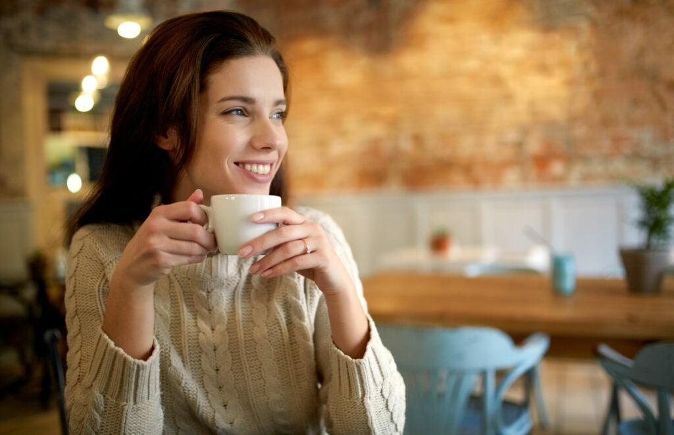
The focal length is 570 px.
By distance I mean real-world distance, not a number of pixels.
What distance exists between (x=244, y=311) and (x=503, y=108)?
4.10 metres

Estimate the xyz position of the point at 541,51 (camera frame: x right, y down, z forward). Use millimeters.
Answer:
(1642, -1333, 4547)

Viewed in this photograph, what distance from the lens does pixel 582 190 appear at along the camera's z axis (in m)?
4.46

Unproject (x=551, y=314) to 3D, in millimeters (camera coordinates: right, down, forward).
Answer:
(719, 325, 1899)

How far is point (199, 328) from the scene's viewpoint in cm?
106

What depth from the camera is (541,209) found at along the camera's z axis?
4.60 m

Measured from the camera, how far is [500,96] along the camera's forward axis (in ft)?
15.4

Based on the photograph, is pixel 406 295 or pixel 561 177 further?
pixel 561 177

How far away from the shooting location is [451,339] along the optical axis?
5.13 feet

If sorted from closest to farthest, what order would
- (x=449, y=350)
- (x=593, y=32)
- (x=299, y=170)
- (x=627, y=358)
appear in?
(x=449, y=350)
(x=627, y=358)
(x=593, y=32)
(x=299, y=170)

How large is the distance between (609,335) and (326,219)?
113cm

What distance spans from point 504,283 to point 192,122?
186cm

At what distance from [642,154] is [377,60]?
7.64 feet

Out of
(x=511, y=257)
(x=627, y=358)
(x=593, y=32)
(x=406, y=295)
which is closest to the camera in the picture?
(x=627, y=358)

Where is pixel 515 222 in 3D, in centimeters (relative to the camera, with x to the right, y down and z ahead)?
(148, 4, 469)

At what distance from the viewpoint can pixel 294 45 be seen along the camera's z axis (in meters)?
5.44

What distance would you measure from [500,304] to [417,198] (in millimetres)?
2986

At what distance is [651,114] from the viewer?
4.26 metres

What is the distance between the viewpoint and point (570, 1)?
14.6 ft

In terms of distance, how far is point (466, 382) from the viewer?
1.60 m

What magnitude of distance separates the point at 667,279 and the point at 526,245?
2.18 meters

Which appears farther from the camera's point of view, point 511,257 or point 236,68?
point 511,257

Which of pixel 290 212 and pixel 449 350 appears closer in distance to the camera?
pixel 290 212
